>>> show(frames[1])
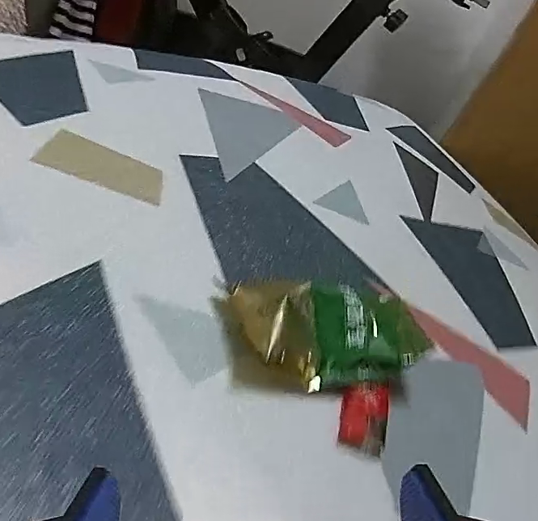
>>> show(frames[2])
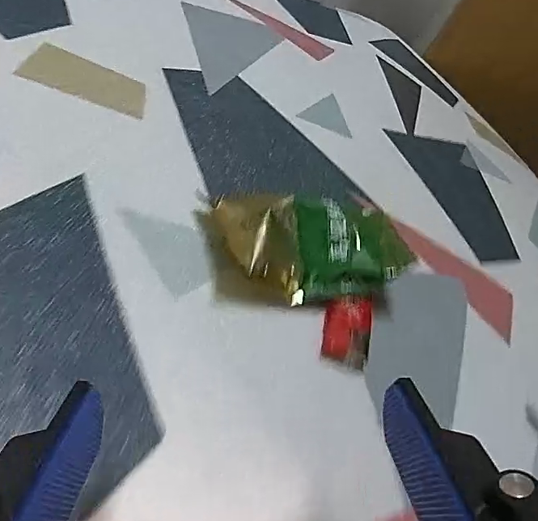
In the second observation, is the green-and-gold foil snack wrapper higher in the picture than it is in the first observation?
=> yes
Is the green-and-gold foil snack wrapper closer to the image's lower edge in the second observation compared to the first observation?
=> no
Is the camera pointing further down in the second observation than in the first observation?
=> yes
